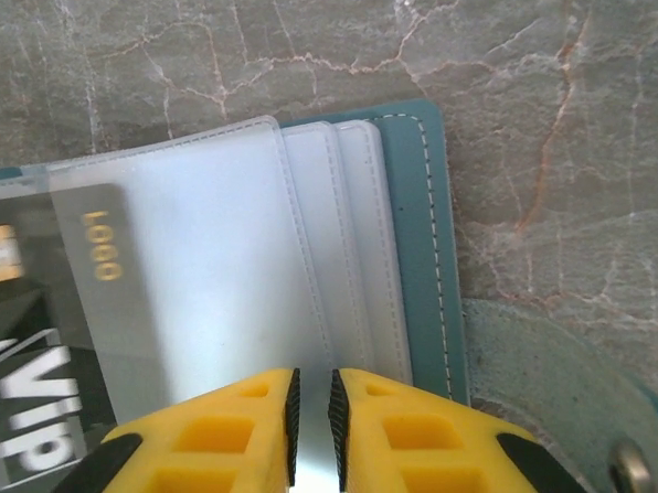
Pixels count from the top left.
Query: For a student exercise: find the displacement, in the gripper frame, from the fingertips to the dark card at 25,328.
Result: Left: 6.2 cm, then up: 1.3 cm, then forward: 0.3 cm
